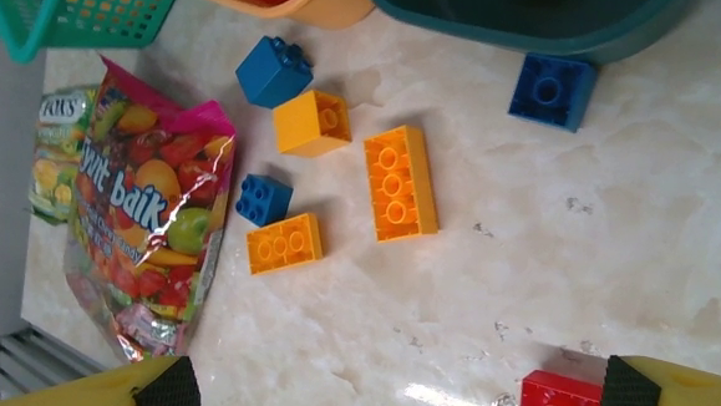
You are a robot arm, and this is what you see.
**If a robot used the blue lego at (264, 199)'s position as its estimate of where the small blue four-stud plastic brick at (554, 87) is, which way would that estimate be off in the image, right or left?
(A) right
(B) left**
(B)

**If the wrist camera rolled 180 degrees about its lens axis, on which side of the blue lego at (264, 199) would the small blue four-stud plastic brick at (554, 87) appear, left or right?
(A) left
(B) right**
(A)

**If depth keying removed only the more distant of the blue lego at (264, 199) and the small blue four-stud plastic brick at (554, 87), would the small blue four-stud plastic brick at (554, 87) disappear from the picture?
(A) yes
(B) no**
(B)

